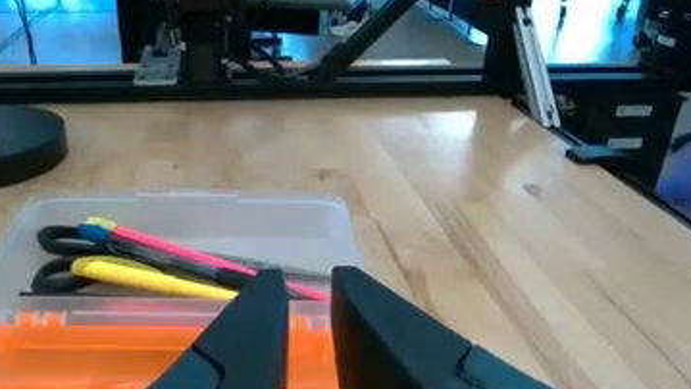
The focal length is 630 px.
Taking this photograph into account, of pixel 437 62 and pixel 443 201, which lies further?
pixel 437 62

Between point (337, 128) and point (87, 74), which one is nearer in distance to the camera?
point (337, 128)

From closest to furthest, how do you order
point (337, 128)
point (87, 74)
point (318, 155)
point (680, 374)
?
point (680, 374) < point (318, 155) < point (337, 128) < point (87, 74)

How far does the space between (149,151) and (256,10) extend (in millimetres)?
483

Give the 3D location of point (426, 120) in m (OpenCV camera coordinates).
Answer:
(0.086, -0.083, 0.713)

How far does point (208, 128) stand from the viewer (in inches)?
25.87

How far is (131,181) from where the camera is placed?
52.7cm

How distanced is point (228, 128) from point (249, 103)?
8.6cm

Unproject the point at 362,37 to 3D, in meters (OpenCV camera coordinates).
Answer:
(0.018, -0.189, 0.759)

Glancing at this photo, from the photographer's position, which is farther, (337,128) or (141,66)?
(141,66)

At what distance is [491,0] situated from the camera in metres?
0.778

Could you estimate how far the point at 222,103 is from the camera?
2.400 ft

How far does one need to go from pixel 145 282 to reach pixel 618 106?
27.41 inches

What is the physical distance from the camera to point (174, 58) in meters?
0.805

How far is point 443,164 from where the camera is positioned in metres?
0.601

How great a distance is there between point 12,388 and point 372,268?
0.772 feet

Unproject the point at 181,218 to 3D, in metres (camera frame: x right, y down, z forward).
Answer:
(-0.119, 0.017, 0.438)

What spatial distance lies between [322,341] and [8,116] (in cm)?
44.4

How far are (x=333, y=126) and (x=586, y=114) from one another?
14.10 inches

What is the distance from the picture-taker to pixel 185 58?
0.721m

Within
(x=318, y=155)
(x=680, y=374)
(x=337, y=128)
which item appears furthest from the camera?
(x=337, y=128)

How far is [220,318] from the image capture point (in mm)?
83

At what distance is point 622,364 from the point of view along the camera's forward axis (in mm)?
368
